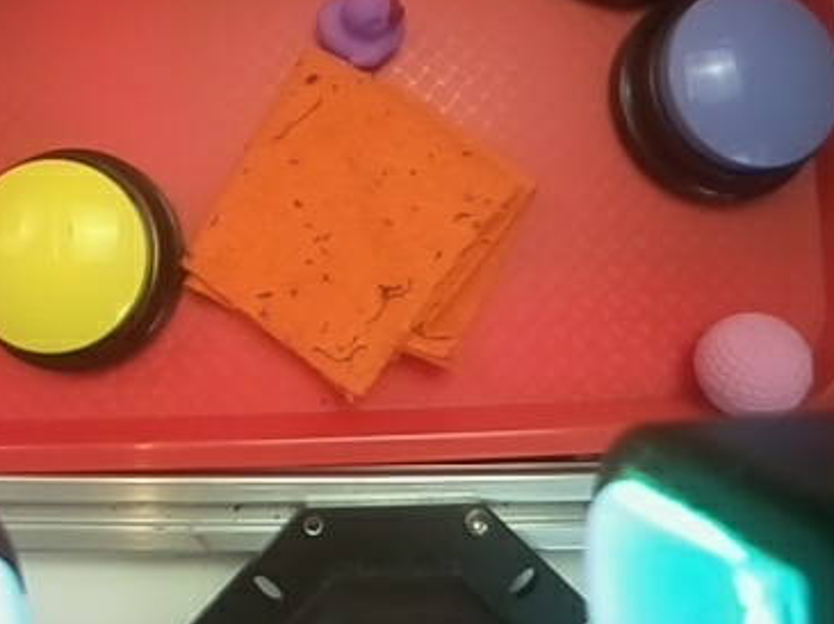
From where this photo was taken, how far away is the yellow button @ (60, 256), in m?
0.263

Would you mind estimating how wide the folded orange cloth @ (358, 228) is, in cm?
10.4

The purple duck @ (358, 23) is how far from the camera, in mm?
282

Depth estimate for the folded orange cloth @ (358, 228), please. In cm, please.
27.8

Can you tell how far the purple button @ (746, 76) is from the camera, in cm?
26.8

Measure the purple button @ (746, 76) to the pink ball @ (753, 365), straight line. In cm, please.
10.7

